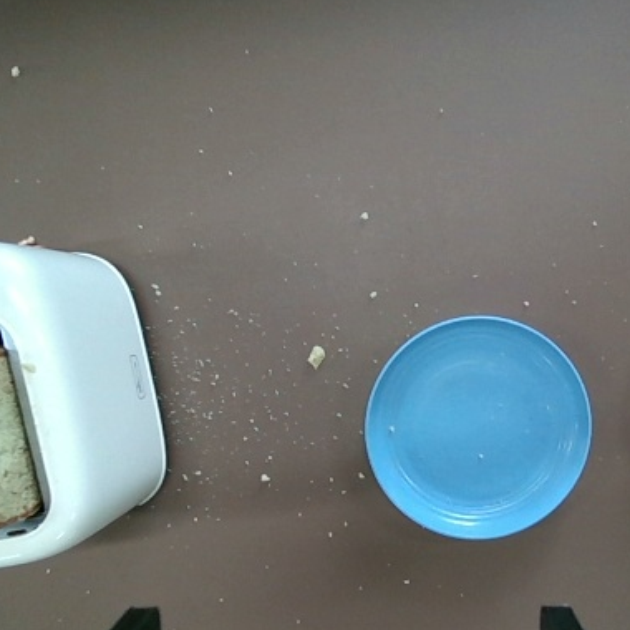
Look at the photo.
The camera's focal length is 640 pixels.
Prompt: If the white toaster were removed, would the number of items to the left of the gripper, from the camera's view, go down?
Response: Yes.

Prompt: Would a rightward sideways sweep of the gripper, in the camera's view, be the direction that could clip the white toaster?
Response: No.

